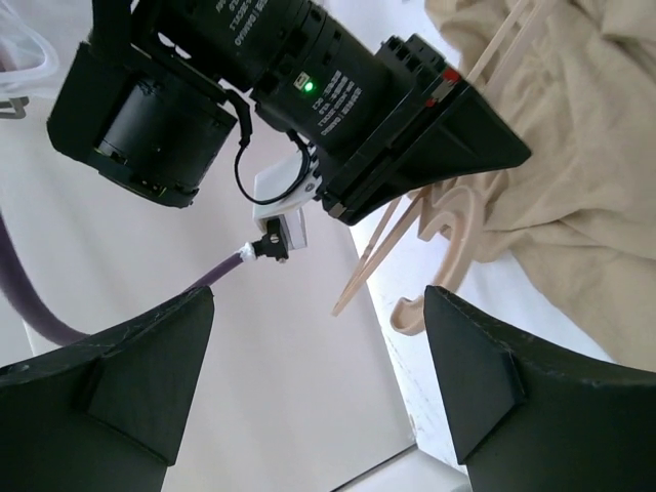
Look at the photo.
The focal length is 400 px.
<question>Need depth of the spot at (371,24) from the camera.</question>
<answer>54.5 cm</answer>
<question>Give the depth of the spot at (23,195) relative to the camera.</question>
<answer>60.2 cm</answer>
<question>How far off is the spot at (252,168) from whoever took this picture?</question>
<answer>74.4 cm</answer>
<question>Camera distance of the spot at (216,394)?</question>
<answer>66.3 cm</answer>
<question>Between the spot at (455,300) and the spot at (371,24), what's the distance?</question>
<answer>53.4 cm</answer>
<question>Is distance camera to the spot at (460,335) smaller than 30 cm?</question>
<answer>Yes</answer>
